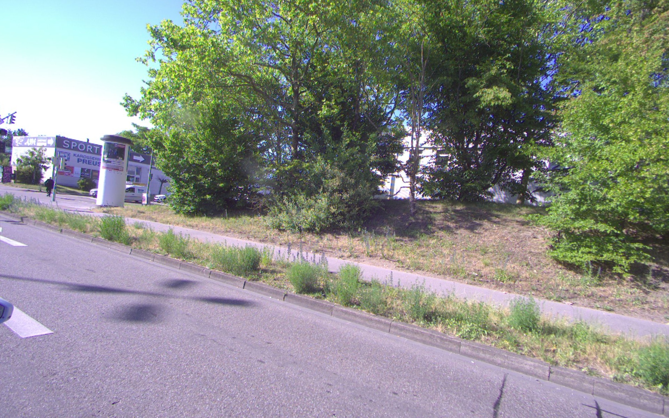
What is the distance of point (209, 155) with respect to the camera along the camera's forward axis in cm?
1472

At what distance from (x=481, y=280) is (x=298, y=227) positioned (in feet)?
22.3

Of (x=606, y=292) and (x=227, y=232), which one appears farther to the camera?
(x=227, y=232)

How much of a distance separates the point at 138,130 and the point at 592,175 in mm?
82168

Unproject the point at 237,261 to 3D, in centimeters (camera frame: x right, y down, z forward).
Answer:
(-200, 84, 698)

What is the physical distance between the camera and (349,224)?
1272 centimetres

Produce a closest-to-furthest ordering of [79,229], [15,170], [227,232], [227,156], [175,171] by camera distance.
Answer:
1. [79,229]
2. [227,232]
3. [227,156]
4. [175,171]
5. [15,170]

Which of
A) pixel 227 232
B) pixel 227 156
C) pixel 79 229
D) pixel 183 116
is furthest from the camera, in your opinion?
pixel 183 116

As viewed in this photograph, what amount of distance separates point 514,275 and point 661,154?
3856 mm

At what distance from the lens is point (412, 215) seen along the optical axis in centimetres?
1311

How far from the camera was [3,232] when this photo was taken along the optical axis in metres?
9.55

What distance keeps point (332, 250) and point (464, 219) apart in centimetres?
509

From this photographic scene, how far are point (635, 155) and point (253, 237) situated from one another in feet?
36.7

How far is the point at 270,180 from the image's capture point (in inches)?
541

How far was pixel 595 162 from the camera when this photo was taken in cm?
802

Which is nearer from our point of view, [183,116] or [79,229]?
[79,229]

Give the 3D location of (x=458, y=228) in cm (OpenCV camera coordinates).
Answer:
(424, 33, 1191)

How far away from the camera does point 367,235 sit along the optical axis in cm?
1167

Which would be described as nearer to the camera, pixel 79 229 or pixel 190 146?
pixel 79 229

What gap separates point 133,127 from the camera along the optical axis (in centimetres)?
7430

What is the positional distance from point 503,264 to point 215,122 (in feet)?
41.6

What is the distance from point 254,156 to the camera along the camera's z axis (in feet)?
44.5

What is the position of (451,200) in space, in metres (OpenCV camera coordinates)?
(4.95, -0.72, 14.73)
